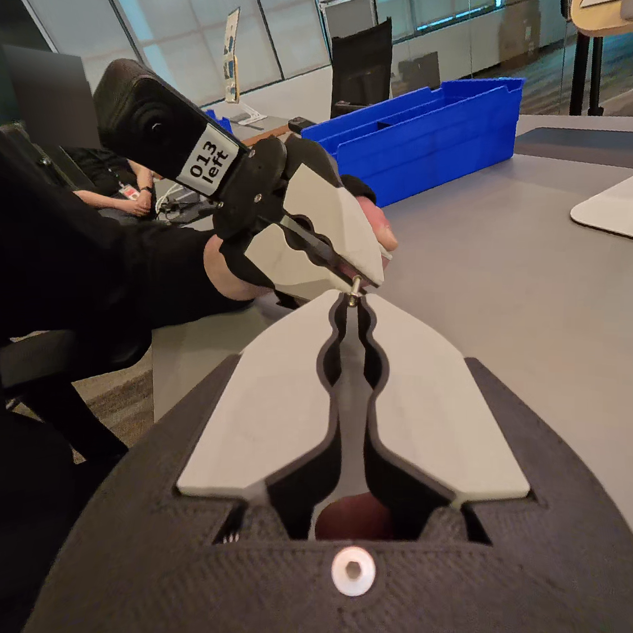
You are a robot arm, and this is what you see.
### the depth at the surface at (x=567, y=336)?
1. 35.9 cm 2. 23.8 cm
2

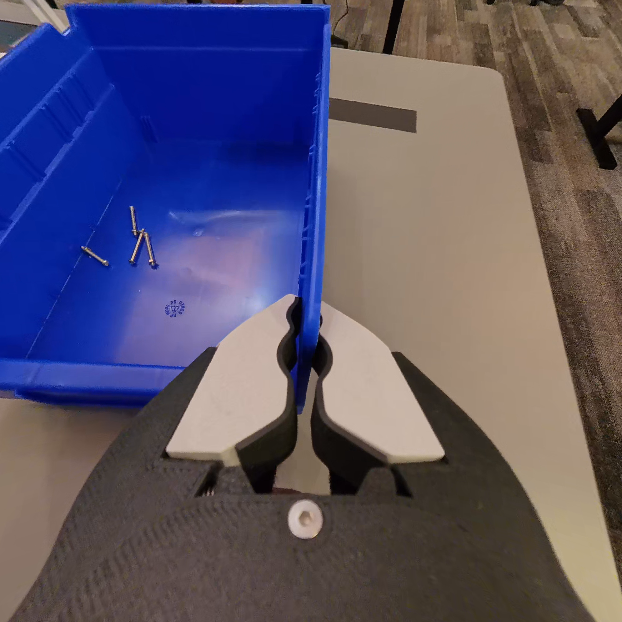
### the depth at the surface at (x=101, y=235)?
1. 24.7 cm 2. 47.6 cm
1

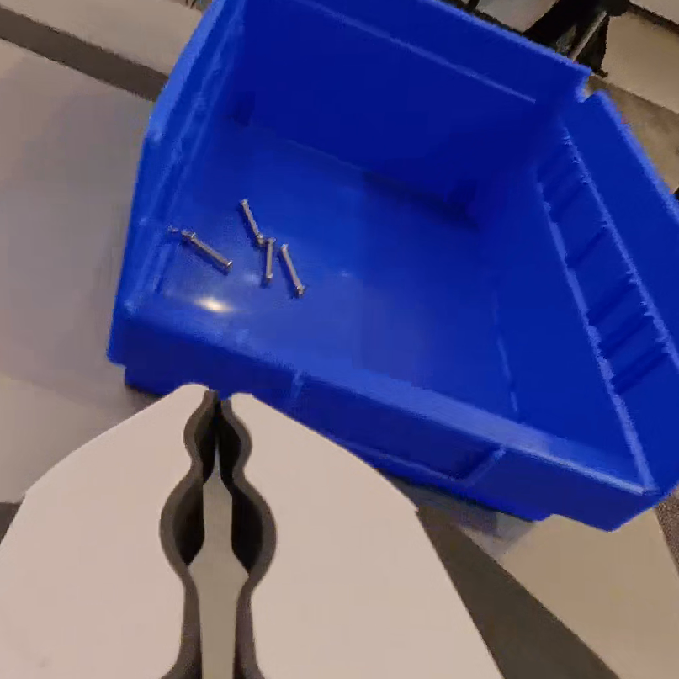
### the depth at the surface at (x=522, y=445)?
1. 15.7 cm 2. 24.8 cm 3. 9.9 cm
2

